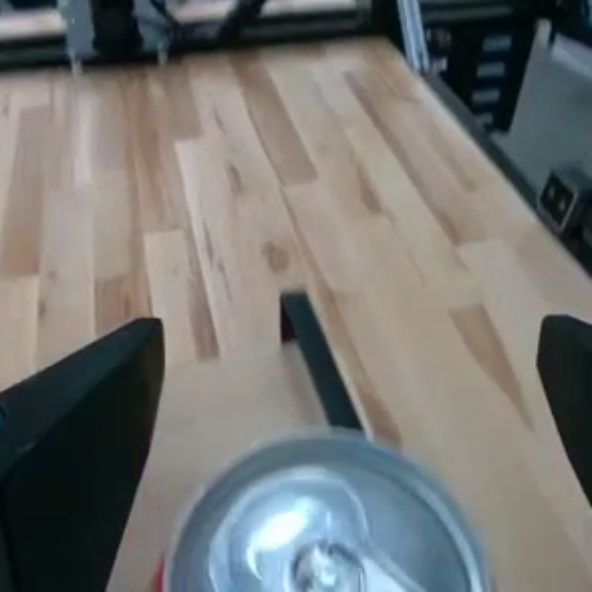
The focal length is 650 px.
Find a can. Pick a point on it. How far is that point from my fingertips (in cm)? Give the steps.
Where the fingertips would meet: pixel (358, 349), depth ≈ 11.0 cm
Can: pixel (323, 518), depth ≈ 11.6 cm
Ahead = object depth - fingertip depth = 11.6 - 11.0 = 0.6 cm
Right of the fingertips ≈ -0.6 cm
Down from the fingertips ≈ 3.1 cm
Straight-line distance = √(ahead² + right² + down²) = √(0.6² + (-0.6)² + 3.1²) = 3.2 cm
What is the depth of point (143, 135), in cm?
71.0
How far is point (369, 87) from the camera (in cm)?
80.7
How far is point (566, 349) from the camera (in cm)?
9.7
